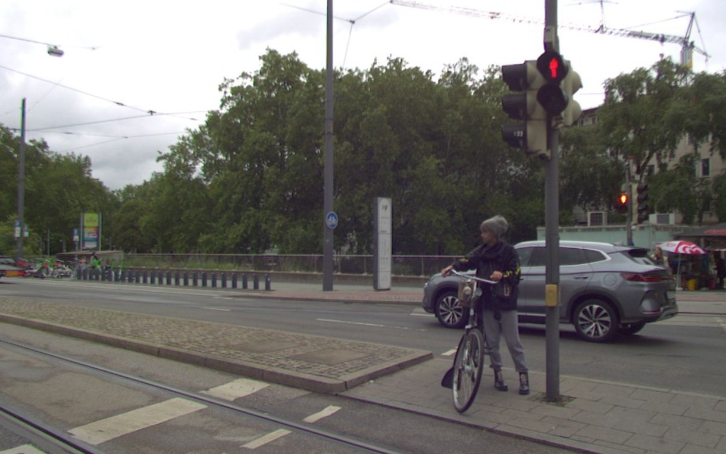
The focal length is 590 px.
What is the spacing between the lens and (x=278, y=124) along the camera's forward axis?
67.9 metres

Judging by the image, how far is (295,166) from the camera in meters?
58.9

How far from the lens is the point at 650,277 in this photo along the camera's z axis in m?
9.18

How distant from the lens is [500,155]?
62.0 metres

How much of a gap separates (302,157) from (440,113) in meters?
14.5

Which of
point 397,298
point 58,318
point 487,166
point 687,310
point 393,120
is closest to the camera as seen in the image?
point 687,310

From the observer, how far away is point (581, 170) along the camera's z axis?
4871 centimetres

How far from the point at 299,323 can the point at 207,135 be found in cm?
6902

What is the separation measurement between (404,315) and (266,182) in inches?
1881

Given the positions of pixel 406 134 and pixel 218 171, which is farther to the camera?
pixel 218 171

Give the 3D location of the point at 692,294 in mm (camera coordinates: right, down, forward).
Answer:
(4946, 978, 8909)

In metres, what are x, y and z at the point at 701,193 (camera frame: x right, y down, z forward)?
(25.59, -2.49, 44.86)

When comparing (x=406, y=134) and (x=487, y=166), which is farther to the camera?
(x=487, y=166)

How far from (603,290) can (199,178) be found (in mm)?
65468

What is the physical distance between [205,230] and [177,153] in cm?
1011

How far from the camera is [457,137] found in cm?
5595

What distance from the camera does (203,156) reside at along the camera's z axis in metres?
72.5

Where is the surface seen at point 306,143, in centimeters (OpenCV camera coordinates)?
(-578, -828, 6013)

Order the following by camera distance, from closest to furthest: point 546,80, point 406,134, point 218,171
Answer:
point 546,80 → point 406,134 → point 218,171

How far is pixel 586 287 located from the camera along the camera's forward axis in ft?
32.1

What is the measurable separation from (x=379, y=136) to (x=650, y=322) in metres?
43.5

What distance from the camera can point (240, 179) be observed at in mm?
63176

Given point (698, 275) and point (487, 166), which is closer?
point (698, 275)
